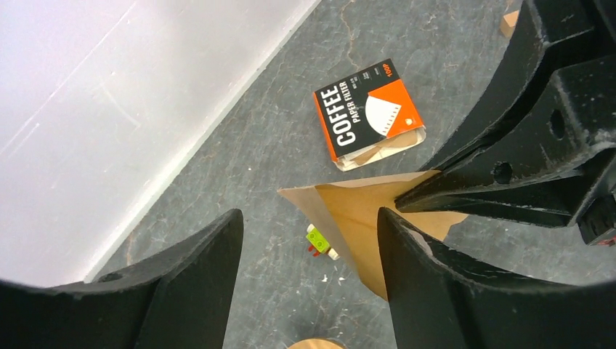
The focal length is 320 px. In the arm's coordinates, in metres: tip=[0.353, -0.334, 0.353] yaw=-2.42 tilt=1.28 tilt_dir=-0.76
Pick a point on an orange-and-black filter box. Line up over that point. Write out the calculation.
Orange-and-black filter box: at (370, 120)
Going straight down, the gripper lands at: (380, 273)
Offset right in the picture ≈ 0.011 m (as if seen from straight overhead; perspective puts the point's pixel left of the landing spot)
Offset up in the picture ≈ 0.211 m
Picture right, in the arm's axes = (cos(yaw), sin(yaw)) = (cos(-2.42), sin(-2.42)) = (-0.751, -0.661)
Picture up, in the arm's axes = (-sin(yaw), cos(yaw)) = (0.661, -0.751)
Move = offset right × picture right + offset up × picture up = 0.011 × (-0.751, -0.661) + 0.211 × (0.661, -0.751) = (0.131, -0.166) m
Goal = tip + move = (0.353, -0.334) + (0.131, -0.166) = (0.484, -0.500) m
Length of the move = √(0.131² + (-0.166)²) = 0.211 m
Lined up before the move (within 0.02 m)? 0.211 ≥ 0.02, so no
